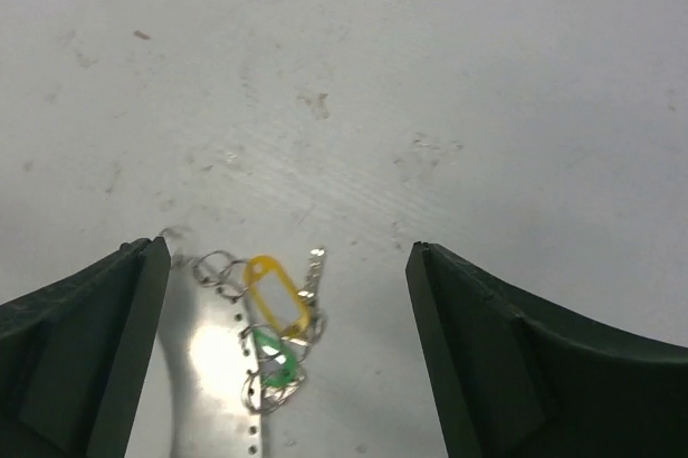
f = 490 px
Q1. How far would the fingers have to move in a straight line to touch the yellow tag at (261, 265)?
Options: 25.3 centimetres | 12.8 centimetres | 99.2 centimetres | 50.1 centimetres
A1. 12.8 centimetres

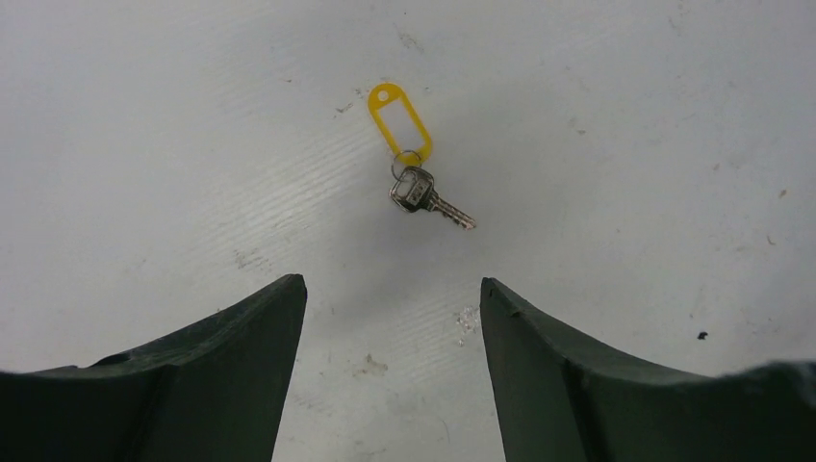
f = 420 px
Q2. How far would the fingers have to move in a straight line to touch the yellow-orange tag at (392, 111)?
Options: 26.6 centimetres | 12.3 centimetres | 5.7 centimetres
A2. 12.3 centimetres

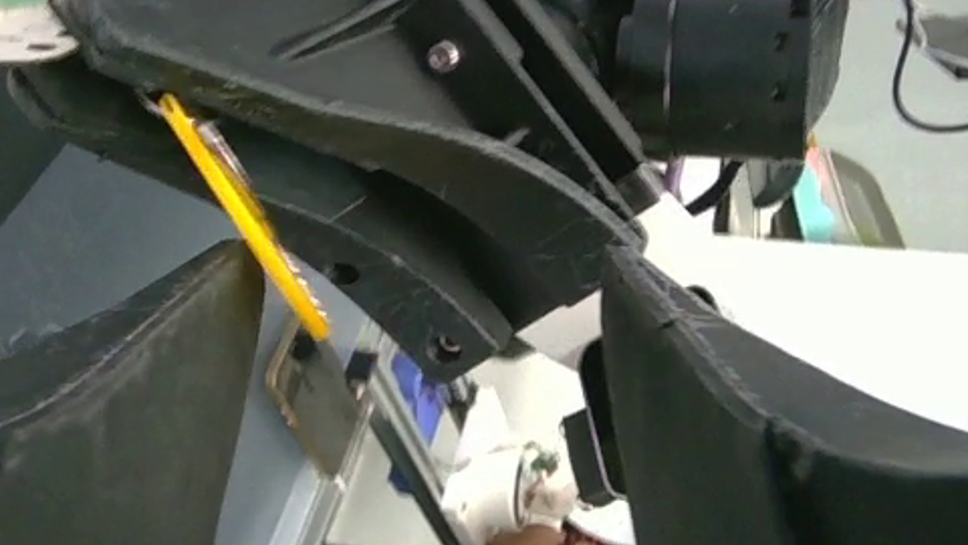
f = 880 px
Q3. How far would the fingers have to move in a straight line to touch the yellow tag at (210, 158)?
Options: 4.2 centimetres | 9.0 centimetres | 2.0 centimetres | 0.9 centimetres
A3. 4.2 centimetres

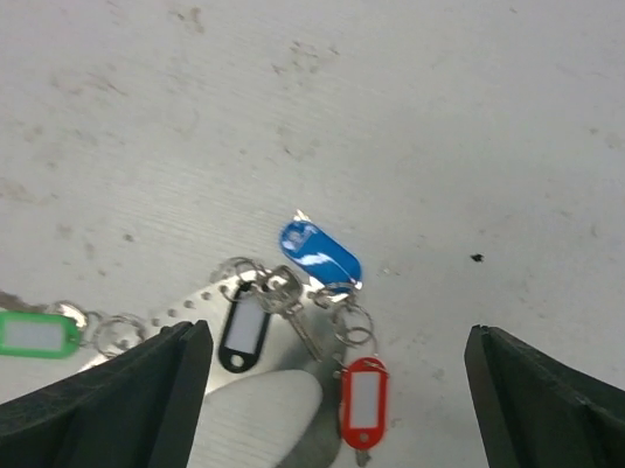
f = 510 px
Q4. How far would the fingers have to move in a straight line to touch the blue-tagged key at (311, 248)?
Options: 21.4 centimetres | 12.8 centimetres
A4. 12.8 centimetres

